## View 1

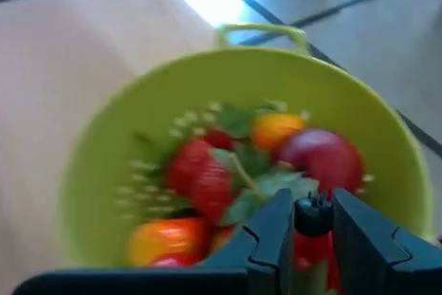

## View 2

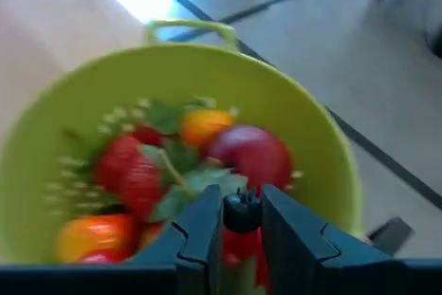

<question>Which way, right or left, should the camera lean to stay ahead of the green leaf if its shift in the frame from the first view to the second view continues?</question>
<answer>Left</answer>
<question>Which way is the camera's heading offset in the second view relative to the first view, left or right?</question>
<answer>Right</answer>
